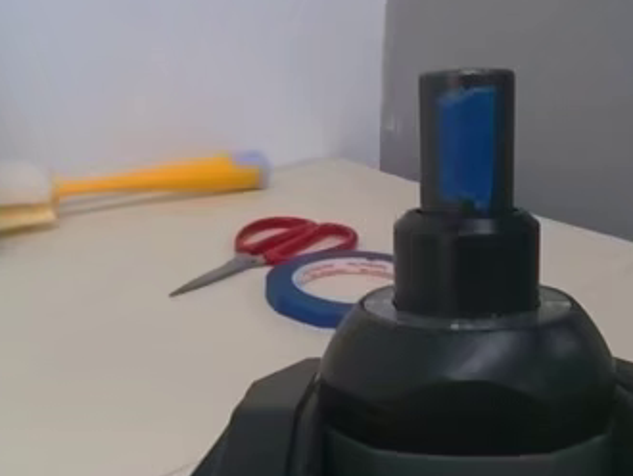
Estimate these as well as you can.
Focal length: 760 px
the spot at pixel (315, 223) or the spot at pixel (302, 400) nearer to camera
=> The spot at pixel (302, 400).
Find the distance between the spot at pixel (403, 415) and the spot at pixel (468, 118). [meters]
=> Roughly 0.031 meters.
Could you estimate how far the spot at pixel (511, 43) is from the camera (meters)?
=> Roughly 0.683 meters.
Depth order question: does the spot at pixel (171, 285) come after the spot at pixel (403, 415) going away from the camera?
=> Yes.
Depth to the spot at pixel (62, 473), please. [meters]
=> Roughly 0.277 meters.
Tell me the distance from the camera to the spot at pixel (468, 118). [meters]
=> Roughly 0.077 meters.
